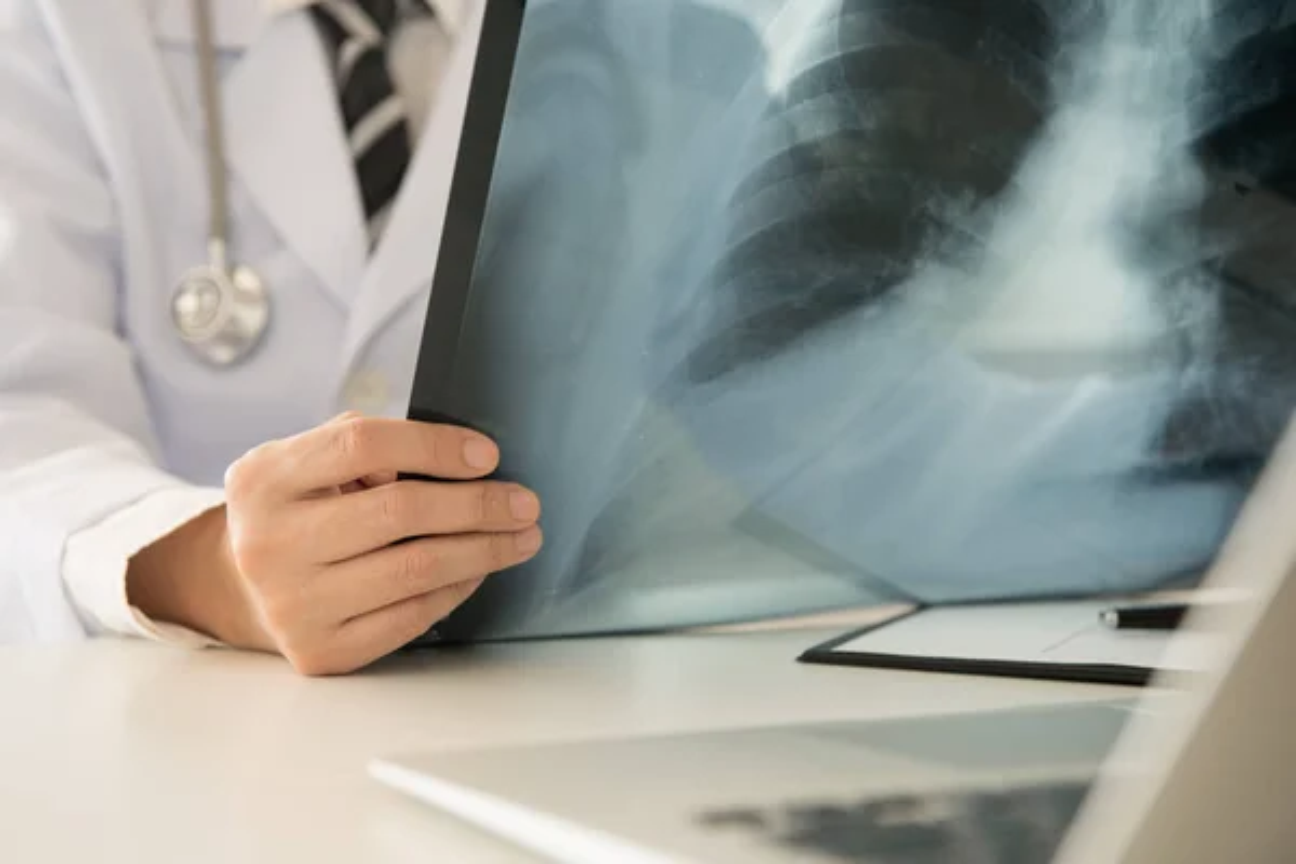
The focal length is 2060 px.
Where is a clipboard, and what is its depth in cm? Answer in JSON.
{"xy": [1018, 644], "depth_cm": 104.2}
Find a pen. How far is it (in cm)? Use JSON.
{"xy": [1145, 616], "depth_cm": 105.3}
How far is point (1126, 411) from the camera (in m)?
1.018
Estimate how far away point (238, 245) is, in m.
1.554
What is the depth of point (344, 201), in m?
1.539
